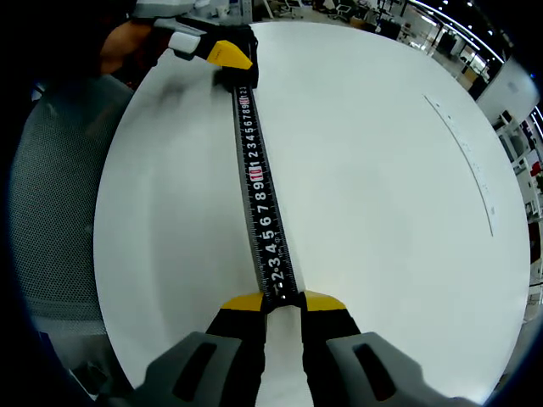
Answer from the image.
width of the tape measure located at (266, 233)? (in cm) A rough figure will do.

2 cm.

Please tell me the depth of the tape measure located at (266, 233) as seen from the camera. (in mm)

120 mm.

